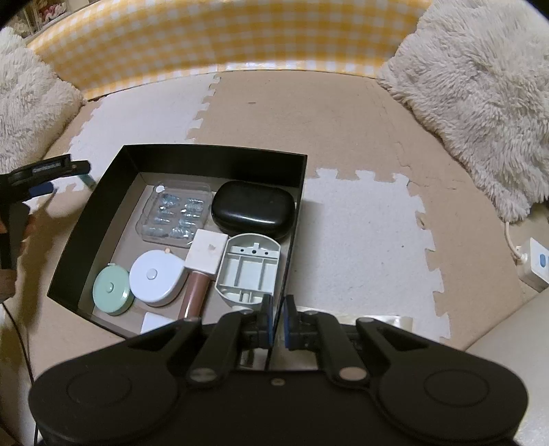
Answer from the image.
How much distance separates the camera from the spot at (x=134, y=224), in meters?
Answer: Estimated at 0.255 m.
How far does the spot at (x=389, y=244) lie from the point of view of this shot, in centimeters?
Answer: 24.4 cm or so.
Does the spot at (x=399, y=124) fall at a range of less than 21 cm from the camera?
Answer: no
